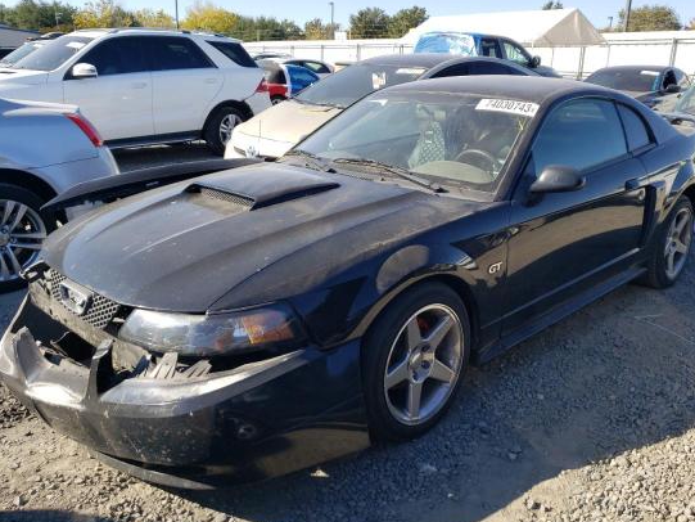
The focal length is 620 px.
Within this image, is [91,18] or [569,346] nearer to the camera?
[569,346]

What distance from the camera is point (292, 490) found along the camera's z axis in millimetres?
2538

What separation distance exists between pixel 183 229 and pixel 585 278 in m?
2.36

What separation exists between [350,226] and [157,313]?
0.89 meters

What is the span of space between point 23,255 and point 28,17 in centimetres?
7128

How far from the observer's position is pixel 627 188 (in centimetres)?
391

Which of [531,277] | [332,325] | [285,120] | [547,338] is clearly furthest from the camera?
[285,120]

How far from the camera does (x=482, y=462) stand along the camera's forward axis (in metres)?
2.73

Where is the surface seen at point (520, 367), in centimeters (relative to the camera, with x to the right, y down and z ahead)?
(99, 61, 353)

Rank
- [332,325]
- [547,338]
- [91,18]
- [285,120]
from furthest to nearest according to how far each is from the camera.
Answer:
[91,18] → [285,120] → [547,338] → [332,325]

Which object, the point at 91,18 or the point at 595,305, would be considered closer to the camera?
the point at 595,305

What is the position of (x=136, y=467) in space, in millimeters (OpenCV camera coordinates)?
(-775, 760, 2320)

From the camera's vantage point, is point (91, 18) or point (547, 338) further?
point (91, 18)

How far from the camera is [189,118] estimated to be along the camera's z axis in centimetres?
928

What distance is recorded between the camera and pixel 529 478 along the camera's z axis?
8.63 feet

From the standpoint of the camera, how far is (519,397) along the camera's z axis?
3226mm

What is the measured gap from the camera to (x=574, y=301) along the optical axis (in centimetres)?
370

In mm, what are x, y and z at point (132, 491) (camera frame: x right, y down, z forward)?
(-853, 918, 2507)

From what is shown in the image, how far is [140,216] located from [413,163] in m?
1.45

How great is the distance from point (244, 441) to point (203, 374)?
0.27 meters

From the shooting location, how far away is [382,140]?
12.2ft

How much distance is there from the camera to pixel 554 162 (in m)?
3.42

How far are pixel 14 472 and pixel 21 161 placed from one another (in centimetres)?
263
